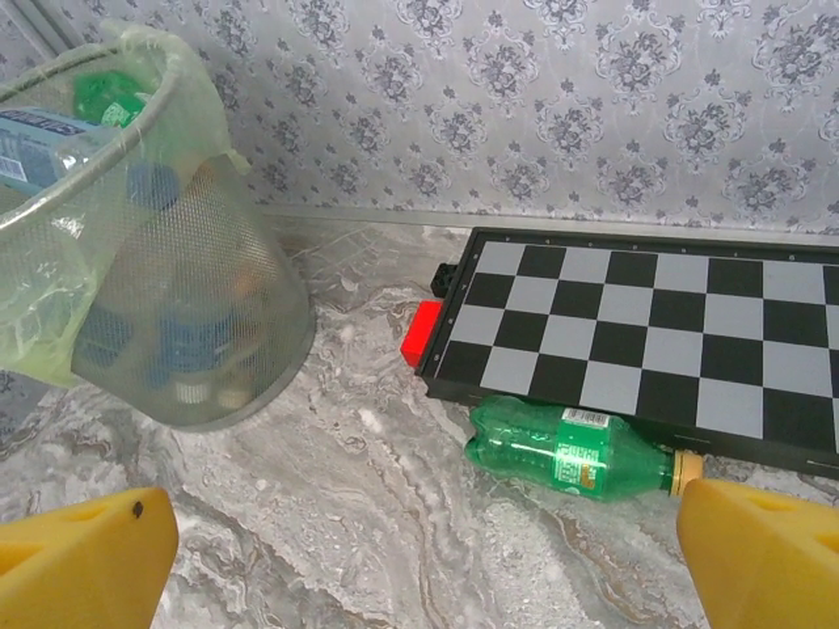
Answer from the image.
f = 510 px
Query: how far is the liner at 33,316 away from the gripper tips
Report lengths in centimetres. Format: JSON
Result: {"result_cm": 34.4}
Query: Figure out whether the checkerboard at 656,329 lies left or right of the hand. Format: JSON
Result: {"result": "right"}
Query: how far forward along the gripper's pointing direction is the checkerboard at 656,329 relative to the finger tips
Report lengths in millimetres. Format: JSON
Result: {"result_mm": 291}
